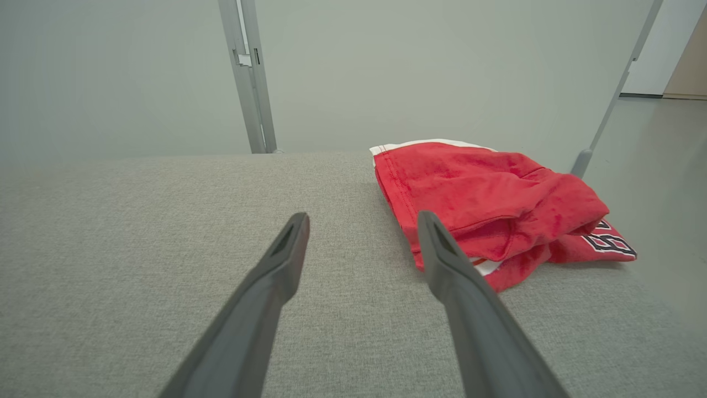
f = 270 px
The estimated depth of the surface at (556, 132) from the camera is 764 millimeters.
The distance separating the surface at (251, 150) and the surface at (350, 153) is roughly 381 millimeters.
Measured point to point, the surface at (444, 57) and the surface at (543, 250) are 534 millimeters apart.
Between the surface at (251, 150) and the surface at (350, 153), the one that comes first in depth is the surface at (350, 153).
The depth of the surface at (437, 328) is 199 millimeters.
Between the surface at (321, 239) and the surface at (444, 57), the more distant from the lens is the surface at (444, 57).
